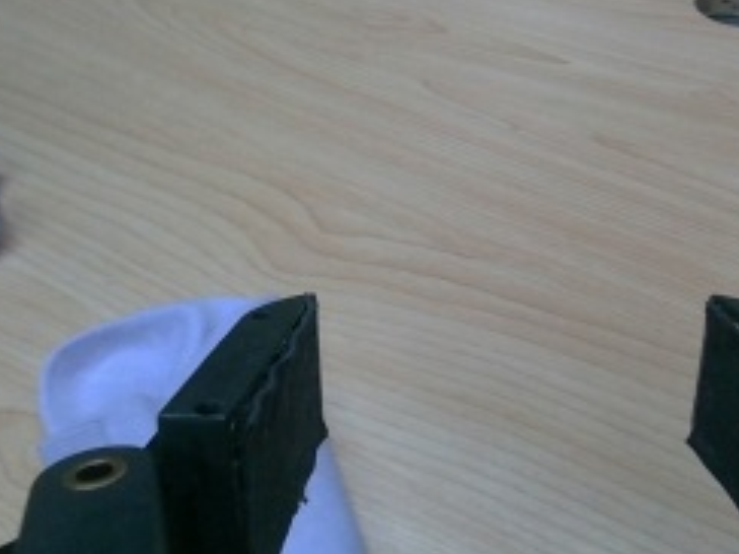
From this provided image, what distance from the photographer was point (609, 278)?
0.230 meters

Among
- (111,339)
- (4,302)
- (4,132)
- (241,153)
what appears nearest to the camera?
(111,339)

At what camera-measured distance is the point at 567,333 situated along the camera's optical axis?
0.216 m

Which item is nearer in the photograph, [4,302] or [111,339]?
[111,339]

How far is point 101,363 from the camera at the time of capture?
0.730 feet

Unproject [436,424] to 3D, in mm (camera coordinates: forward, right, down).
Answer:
(199, 21, 45)

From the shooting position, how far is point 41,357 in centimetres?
23.5

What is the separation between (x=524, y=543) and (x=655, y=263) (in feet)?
0.382

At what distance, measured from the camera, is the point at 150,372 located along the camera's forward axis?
0.220m

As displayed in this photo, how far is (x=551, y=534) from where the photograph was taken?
171 mm

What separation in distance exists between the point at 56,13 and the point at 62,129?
12.4cm

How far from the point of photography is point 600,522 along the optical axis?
17.2 cm

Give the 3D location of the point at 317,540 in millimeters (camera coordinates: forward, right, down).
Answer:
(176, -13, 70)

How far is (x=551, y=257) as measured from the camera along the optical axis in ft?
0.787

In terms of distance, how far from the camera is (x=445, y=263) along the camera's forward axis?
0.243 meters

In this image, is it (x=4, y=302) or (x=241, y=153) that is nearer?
(x=4, y=302)

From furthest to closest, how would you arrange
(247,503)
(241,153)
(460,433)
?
(241,153) → (460,433) → (247,503)

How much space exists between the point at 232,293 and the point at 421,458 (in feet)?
0.313

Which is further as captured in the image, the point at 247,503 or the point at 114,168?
the point at 114,168

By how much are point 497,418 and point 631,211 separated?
10.9 centimetres

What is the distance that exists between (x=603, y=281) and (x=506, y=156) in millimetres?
79

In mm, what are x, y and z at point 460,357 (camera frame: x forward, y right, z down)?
(214, 30, 26)

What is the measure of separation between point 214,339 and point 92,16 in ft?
0.896
